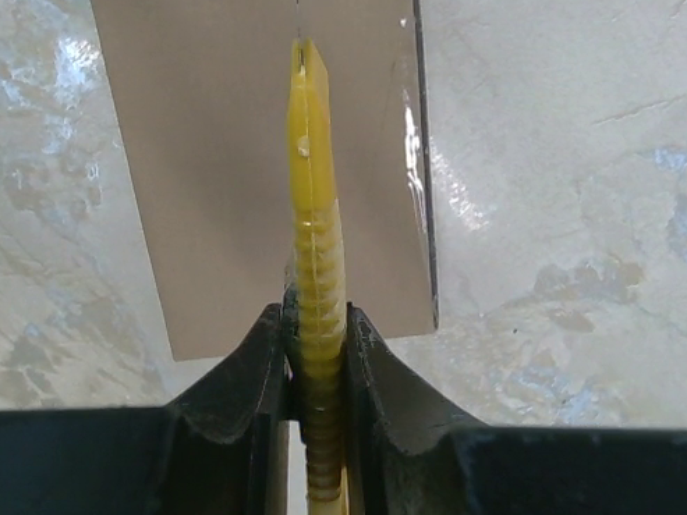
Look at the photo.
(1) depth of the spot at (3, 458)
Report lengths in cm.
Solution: 3.2cm
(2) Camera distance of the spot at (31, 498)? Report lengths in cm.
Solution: 3.0cm
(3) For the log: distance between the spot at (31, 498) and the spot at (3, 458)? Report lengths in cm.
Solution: 0.3cm
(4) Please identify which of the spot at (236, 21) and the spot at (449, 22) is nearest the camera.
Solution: The spot at (236, 21)
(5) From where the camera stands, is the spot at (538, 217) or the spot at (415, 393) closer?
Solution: The spot at (415, 393)
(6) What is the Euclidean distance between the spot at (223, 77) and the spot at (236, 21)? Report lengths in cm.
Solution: 2.3cm
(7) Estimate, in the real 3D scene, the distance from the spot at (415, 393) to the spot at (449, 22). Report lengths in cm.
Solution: 21.4cm
